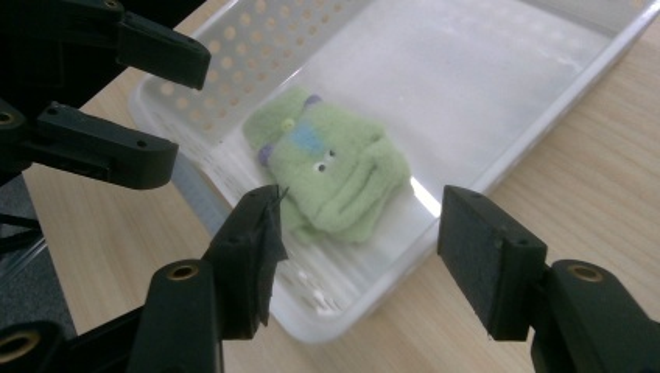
> Give me the width of the fuzzy green cloth, please. [cm]
approx. 6.7 cm
> What's the range from the camera to the fuzzy green cloth? [cm]
approx. 20.7 cm
